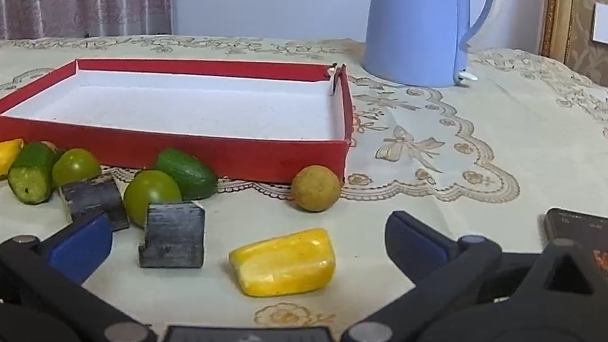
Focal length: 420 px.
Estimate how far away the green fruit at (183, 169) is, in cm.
26.9
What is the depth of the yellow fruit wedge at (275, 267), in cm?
19.7
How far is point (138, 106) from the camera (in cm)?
42.3
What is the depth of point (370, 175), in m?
0.30
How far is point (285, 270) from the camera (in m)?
0.18
